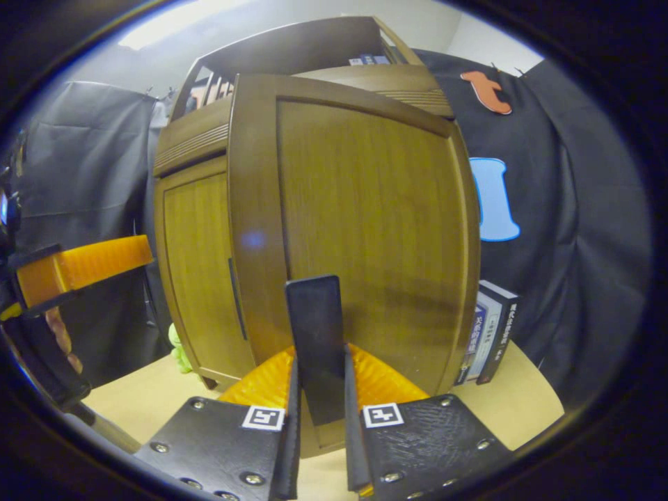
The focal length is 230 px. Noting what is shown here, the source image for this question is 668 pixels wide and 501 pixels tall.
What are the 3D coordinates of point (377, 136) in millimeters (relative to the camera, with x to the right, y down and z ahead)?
(29, -84, 126)

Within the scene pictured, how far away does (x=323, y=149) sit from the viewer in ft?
0.38

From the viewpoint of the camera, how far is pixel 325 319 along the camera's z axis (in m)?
0.10

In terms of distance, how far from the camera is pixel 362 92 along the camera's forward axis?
0.12 m

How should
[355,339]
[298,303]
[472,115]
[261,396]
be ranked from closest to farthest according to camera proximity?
[261,396], [298,303], [355,339], [472,115]

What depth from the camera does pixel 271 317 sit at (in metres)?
0.11

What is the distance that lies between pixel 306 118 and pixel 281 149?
0.095 ft

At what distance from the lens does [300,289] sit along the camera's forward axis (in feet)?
0.31

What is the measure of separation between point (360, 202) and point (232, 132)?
8.5 centimetres

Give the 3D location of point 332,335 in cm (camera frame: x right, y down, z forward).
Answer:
(0.0, 4.5, 9.8)

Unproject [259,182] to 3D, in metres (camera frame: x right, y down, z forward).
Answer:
(-0.036, -0.038, 0.102)

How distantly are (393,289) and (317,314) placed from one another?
61 mm

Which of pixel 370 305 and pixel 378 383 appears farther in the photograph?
pixel 370 305

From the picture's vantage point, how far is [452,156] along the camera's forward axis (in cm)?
14.8

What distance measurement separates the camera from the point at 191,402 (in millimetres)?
48

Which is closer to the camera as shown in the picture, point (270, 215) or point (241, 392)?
point (241, 392)

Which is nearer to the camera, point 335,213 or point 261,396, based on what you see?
point 261,396

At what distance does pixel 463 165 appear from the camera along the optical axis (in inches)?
5.91

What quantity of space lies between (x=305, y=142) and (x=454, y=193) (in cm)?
11.7

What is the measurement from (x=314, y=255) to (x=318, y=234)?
0.041ft

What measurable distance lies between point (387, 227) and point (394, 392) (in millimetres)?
102

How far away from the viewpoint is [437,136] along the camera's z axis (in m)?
0.14

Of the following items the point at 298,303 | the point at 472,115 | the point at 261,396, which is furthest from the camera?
the point at 472,115
